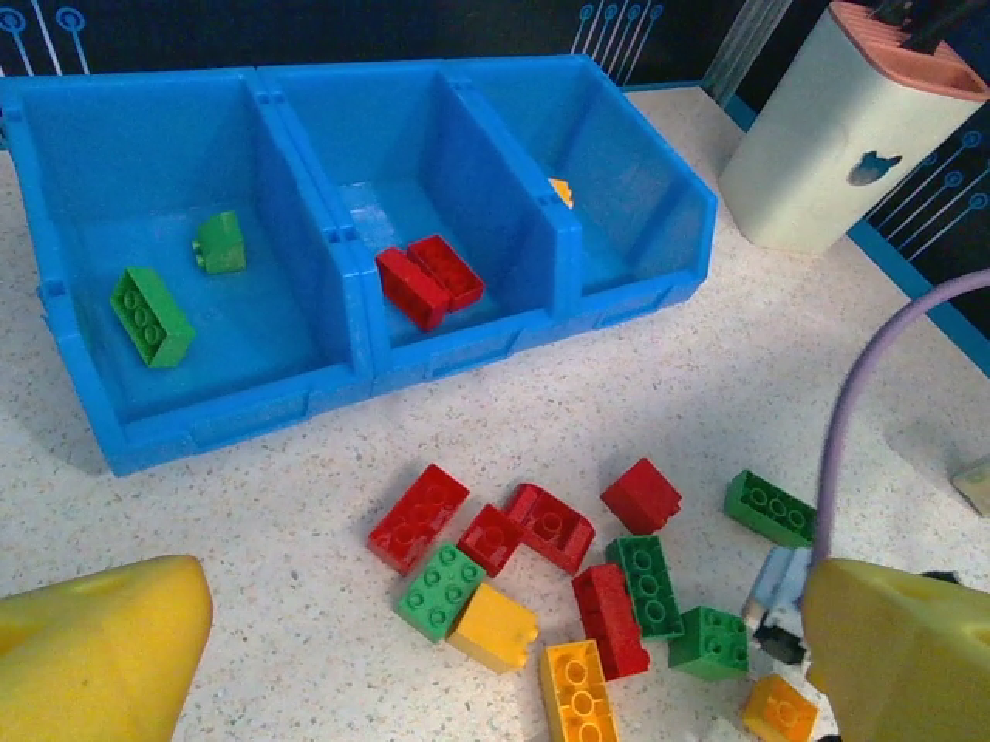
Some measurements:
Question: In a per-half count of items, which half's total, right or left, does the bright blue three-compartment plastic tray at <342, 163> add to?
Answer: left

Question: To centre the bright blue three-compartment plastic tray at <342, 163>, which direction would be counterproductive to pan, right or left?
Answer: right

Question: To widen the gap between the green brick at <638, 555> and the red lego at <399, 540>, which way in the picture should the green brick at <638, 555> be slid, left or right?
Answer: right

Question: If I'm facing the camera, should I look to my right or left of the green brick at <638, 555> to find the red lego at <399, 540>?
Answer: right

